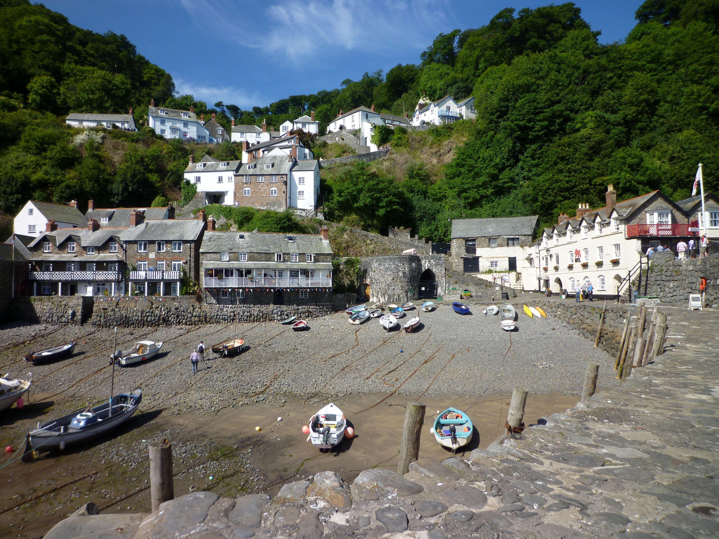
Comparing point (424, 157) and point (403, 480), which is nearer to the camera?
point (403, 480)

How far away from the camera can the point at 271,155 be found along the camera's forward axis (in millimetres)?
46031

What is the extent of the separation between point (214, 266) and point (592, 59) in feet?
181

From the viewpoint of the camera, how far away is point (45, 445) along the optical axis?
13133 millimetres

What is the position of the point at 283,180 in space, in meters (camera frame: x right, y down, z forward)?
(-8.92, -10.41, 42.03)

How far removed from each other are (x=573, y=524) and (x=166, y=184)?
55687 mm

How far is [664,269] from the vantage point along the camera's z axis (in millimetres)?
20766

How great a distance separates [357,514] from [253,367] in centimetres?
1855

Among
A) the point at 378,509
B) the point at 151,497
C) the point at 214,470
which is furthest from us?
the point at 214,470

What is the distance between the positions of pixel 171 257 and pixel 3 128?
3529 cm

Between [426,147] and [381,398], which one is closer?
[381,398]

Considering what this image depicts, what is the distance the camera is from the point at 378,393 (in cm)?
1753

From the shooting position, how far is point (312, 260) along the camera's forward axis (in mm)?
32125

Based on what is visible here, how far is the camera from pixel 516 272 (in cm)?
3662

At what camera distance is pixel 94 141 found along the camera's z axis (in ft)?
161

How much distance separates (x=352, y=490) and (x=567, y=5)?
280 ft

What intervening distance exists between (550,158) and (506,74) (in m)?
20.7

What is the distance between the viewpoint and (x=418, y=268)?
114 ft

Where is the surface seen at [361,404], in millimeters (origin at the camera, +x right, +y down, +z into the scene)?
(102, 6161, 16375)

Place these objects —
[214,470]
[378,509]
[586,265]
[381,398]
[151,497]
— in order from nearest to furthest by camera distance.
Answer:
[378,509] < [151,497] < [214,470] < [381,398] < [586,265]

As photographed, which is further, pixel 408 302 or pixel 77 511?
pixel 408 302

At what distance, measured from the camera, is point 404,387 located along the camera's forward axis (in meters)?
17.9

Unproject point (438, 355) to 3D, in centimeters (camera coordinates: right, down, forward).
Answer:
(462, 503, 2112)
